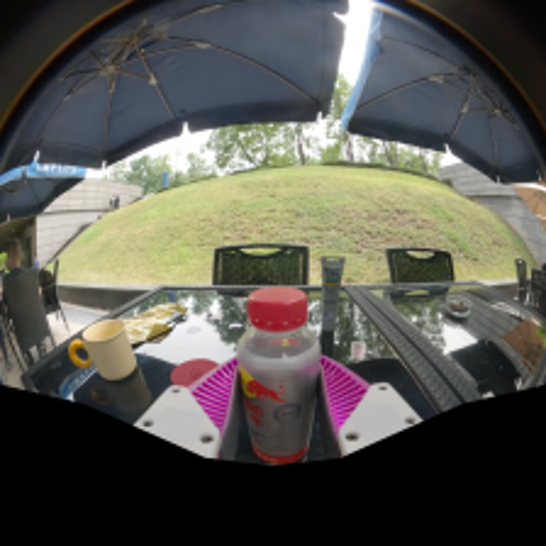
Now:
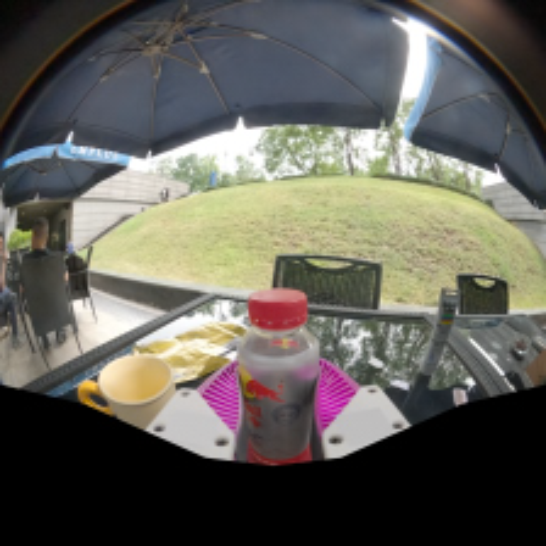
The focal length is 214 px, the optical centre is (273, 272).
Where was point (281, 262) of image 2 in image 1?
[219, 254]
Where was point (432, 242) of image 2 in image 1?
[382, 223]
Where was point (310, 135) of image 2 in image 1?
[261, 128]
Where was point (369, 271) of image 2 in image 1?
[297, 254]
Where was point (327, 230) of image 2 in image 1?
[276, 220]
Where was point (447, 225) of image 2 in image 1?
[398, 206]
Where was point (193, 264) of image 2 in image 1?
[150, 266]
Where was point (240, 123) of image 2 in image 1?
[185, 128]
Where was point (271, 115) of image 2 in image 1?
[214, 118]
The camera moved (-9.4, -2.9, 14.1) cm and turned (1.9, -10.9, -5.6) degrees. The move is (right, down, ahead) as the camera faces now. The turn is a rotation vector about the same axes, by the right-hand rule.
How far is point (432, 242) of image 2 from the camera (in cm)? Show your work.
Match in image 1: (382, 223)
Lens distortion: too large to triangulate
Depth by eye: about 281.8 cm
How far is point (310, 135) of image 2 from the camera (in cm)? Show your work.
Match in image 1: (261, 128)
Lens distortion: too large to triangulate
Depth by eye: about 411.8 cm
